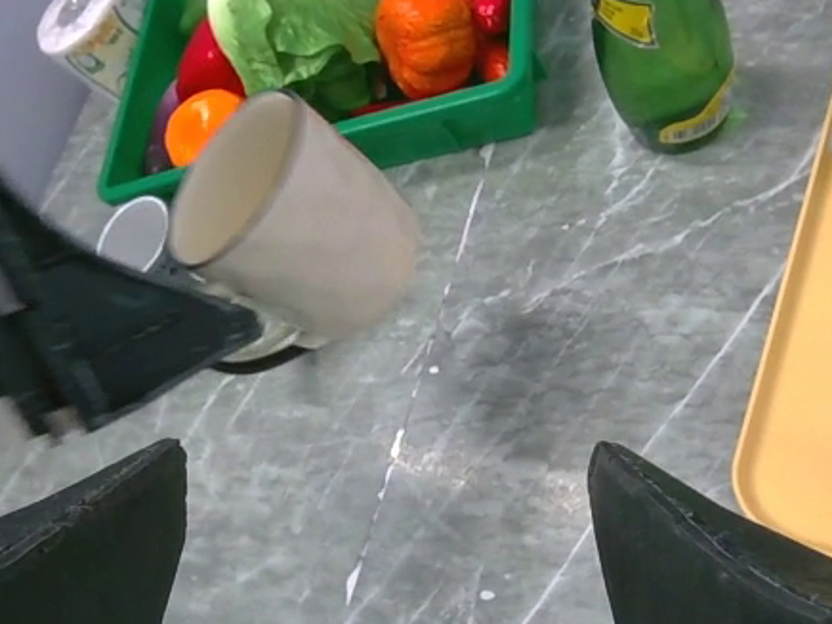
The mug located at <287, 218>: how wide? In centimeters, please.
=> roughly 7.7 cm
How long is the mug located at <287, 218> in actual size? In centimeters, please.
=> Looks like 11.3 cm.
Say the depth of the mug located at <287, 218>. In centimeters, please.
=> Maybe 29.3 cm.
